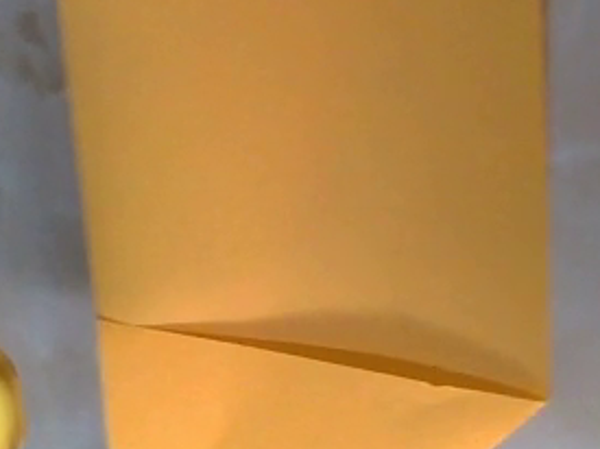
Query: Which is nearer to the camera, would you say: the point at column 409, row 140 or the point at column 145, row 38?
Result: The point at column 409, row 140
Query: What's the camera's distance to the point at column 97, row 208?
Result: 0.185 metres
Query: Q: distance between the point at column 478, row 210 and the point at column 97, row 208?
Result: 0.090 metres
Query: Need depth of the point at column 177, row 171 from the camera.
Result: 0.166 metres
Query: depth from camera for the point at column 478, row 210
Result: 0.127 metres
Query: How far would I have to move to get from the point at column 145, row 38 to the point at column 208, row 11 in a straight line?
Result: 0.018 metres
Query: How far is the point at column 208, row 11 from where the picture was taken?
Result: 0.155 metres
